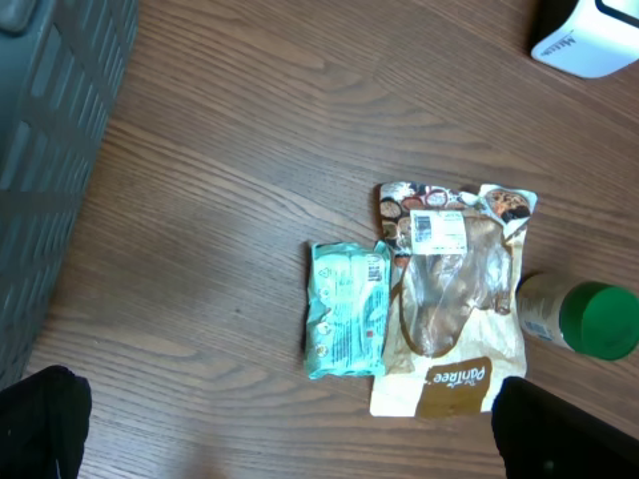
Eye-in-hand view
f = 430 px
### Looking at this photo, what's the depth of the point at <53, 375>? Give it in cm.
8.3cm, roughly.

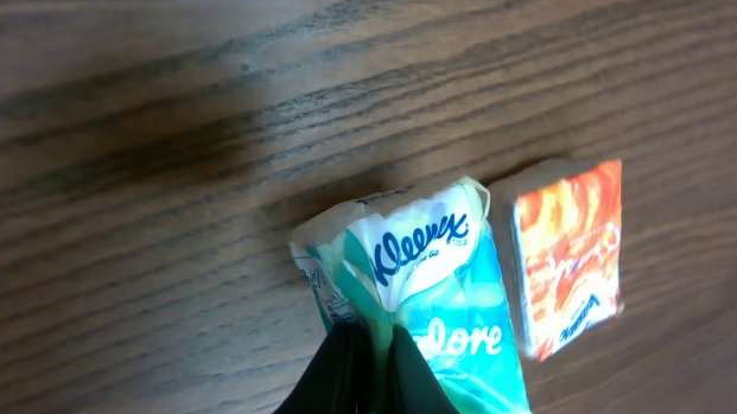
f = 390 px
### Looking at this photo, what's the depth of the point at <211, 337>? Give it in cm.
13.7cm, roughly.

